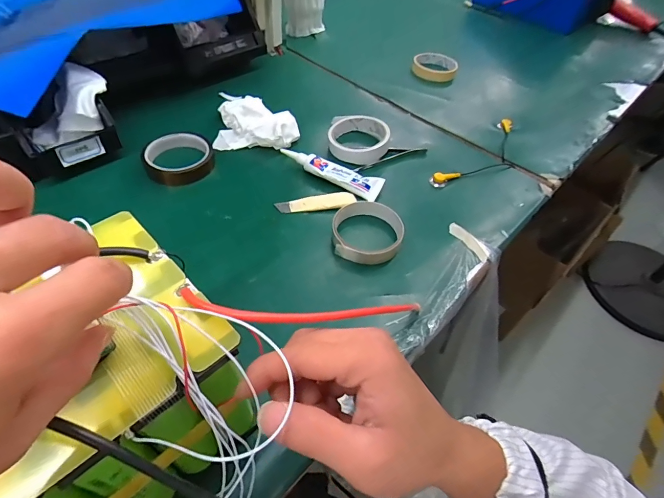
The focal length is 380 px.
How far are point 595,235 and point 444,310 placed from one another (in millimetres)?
1017

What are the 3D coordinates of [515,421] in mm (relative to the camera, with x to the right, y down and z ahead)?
(861, 806, 1786)

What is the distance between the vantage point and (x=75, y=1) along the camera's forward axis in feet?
1.86

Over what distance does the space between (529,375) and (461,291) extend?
1.53 m

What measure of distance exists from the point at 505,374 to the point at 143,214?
1.72 meters

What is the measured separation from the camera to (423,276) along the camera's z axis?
417 mm

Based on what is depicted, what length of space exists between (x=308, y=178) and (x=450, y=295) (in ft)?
0.81

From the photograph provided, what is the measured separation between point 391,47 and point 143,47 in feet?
2.83

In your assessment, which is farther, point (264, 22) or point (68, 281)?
point (264, 22)

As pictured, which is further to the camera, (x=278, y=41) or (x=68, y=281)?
(x=278, y=41)

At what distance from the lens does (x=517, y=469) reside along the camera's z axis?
0.24 meters

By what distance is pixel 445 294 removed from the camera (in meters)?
0.41

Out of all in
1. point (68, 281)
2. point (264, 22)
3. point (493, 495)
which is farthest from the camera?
point (264, 22)

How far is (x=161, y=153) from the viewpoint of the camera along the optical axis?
1.671 feet

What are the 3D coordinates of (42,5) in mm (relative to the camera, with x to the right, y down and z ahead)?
(-425, -358, 560)

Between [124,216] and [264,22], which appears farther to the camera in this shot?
[264,22]

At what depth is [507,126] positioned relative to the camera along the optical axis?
1.957ft

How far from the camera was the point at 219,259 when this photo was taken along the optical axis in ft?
1.38

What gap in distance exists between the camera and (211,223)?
45.8 centimetres

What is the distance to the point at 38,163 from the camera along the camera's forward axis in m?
0.46

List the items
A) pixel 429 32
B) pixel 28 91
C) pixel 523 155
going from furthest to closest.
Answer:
pixel 429 32
pixel 523 155
pixel 28 91

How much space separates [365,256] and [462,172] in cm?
23.2

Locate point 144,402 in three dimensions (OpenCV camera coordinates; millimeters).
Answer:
(-93, 77, 190)
